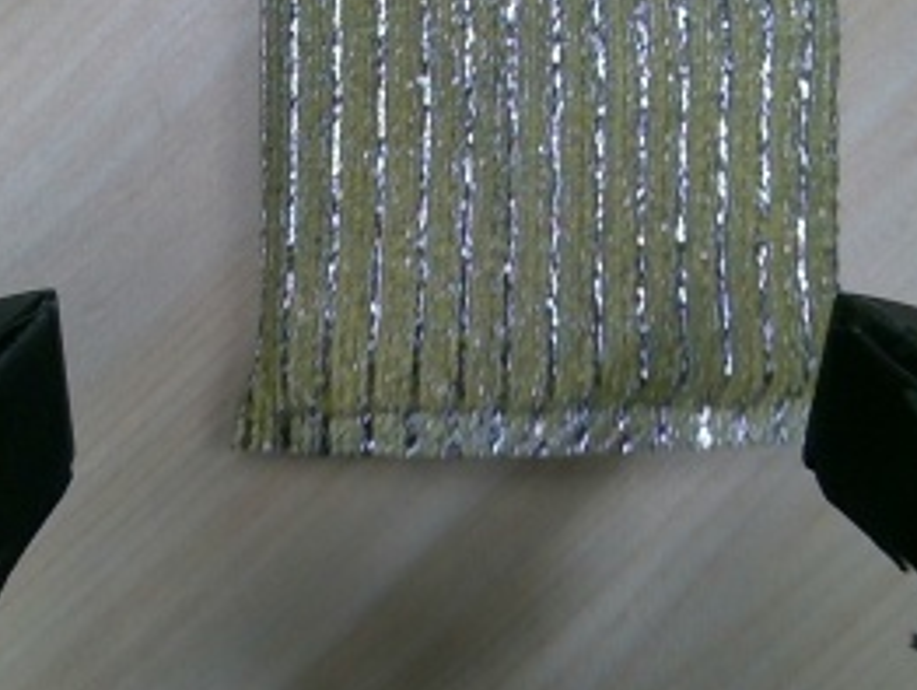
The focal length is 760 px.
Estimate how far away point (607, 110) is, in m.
0.123
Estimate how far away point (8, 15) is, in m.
0.129
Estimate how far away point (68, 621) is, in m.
0.123
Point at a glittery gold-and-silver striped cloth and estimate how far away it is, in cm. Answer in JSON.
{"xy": [551, 19], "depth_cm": 12.5}
